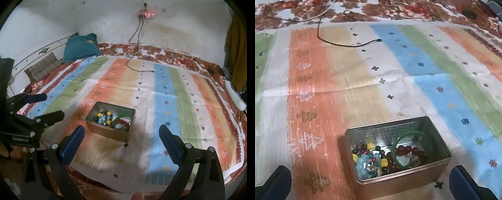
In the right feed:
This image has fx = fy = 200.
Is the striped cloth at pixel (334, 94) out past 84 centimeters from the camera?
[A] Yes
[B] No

B

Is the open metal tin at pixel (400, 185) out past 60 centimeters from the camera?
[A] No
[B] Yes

A

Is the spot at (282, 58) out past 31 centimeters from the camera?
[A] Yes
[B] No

A

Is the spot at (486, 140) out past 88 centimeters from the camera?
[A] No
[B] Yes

A

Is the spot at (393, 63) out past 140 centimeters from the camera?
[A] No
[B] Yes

A

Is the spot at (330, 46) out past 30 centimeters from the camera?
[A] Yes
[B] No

A

